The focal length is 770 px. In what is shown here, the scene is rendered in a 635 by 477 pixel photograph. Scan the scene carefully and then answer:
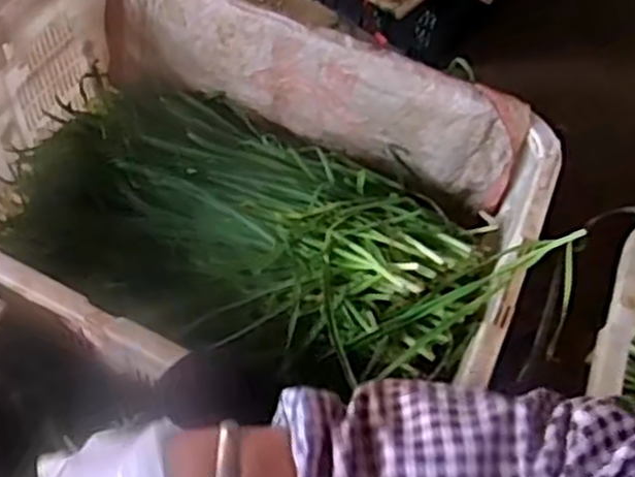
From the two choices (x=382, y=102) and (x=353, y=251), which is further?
(x=382, y=102)

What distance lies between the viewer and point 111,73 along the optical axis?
112.8cm

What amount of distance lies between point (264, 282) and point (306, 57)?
0.297 m

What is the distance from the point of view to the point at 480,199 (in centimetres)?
99.1

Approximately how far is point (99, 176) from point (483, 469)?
67.6 cm

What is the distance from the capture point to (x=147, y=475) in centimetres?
37.9

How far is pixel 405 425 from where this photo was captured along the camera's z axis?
0.401m

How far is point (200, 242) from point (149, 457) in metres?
0.515

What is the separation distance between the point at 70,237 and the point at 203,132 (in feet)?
0.688

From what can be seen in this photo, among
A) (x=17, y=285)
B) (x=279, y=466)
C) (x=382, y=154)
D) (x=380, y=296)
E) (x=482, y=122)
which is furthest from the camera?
(x=382, y=154)

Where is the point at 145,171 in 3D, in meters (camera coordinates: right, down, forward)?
(-0.207, -0.080, 0.911)

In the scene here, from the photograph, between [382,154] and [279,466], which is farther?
[382,154]

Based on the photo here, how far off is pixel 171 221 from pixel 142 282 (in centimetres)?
8.0

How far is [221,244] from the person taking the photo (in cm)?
88.0

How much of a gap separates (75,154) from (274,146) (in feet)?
0.847

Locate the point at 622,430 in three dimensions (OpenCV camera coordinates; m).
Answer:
(0.140, 0.088, 0.386)

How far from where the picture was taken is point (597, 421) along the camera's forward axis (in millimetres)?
384

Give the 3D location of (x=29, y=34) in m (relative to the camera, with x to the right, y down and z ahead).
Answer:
(-0.373, -0.264, 0.951)

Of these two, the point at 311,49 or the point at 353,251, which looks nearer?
the point at 353,251

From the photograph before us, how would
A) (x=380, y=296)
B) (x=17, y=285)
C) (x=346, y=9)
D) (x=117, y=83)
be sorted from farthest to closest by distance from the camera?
(x=346, y=9) > (x=117, y=83) > (x=380, y=296) > (x=17, y=285)

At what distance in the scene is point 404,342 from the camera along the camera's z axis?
81.7 cm

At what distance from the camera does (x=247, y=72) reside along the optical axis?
3.372ft

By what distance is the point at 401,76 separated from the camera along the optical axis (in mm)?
918
